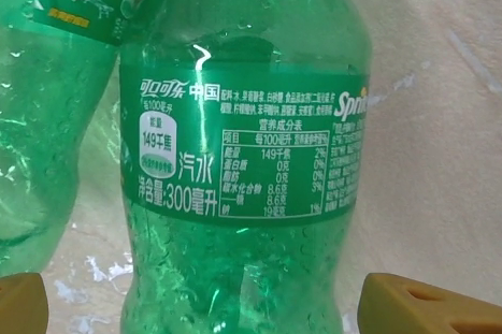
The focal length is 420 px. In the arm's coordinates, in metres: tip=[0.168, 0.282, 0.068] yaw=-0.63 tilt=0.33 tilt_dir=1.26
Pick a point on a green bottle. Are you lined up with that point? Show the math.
Green bottle: at (246, 46)
Going straight down, the gripper lands at: (202, 292)
Offset right in the image ≈ 0.009 m
Offset up in the image ≈ 0.052 m
Image right, in the arm's axes = (cos(yaw), sin(yaw)) = (cos(-0.63), sin(-0.63)) = (0.808, -0.589)
Image up, in the arm's axes = (-sin(yaw), cos(yaw)) = (0.589, 0.808)
Move = offset right · image right + offset up · image up = 0.009 · (0.808, -0.589) + 0.052 · (0.589, 0.808) = (0.038, 0.037) m
Target = tip + move = (0.168, 0.282) + (0.038, 0.037) = (0.206, 0.319) m
Length of the move = √(0.038² + 0.037²) = 0.053 m
Lined up (within 0.02 m)? 0.053 ≥ 0.02, so no
